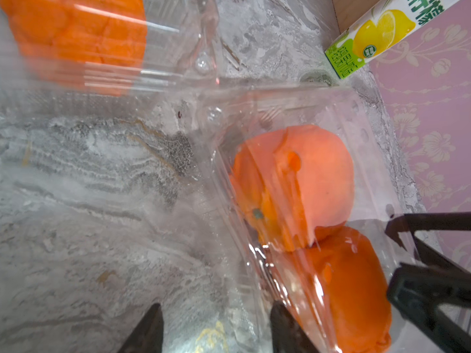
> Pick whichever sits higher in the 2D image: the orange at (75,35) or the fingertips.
The orange at (75,35)
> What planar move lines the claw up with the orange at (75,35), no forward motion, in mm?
Left by 62 millimetres / up by 101 millimetres
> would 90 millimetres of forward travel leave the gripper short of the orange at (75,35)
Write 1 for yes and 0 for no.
0
